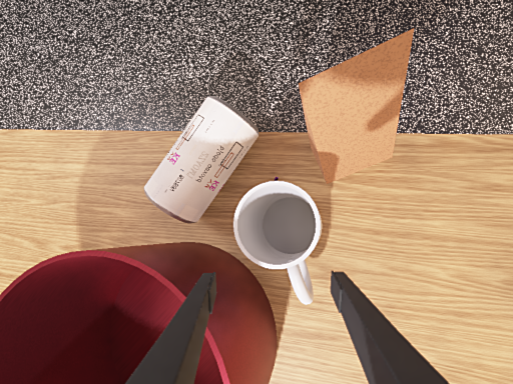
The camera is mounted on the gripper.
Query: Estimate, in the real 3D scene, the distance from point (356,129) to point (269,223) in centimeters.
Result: ~13 centimetres
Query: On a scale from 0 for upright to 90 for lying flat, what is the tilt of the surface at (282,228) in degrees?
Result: ~90 deg
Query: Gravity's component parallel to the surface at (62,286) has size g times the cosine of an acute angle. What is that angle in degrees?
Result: ~0 deg
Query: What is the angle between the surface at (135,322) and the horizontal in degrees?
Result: ~0 deg
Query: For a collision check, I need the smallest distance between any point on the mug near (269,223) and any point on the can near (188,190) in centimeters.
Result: ~5 centimetres
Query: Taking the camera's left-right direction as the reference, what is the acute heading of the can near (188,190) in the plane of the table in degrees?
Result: ~53 deg
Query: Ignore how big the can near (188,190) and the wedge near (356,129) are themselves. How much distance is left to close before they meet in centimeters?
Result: ~5 centimetres
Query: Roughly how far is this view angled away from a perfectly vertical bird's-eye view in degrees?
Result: ~15 deg
